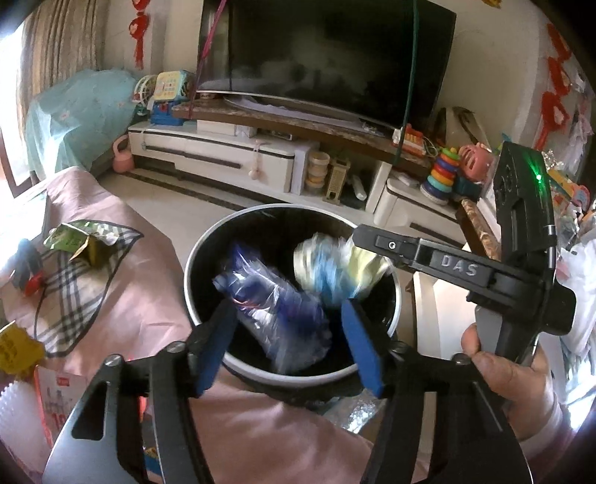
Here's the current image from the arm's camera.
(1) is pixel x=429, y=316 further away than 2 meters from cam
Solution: no
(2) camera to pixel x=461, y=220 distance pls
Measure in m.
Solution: 0.558 meters
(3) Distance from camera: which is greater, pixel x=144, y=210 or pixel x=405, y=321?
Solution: pixel x=144, y=210
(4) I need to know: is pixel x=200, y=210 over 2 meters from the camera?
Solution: no
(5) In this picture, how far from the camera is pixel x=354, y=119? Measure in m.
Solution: 0.929 meters
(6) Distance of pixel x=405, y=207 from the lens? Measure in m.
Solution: 0.859 meters
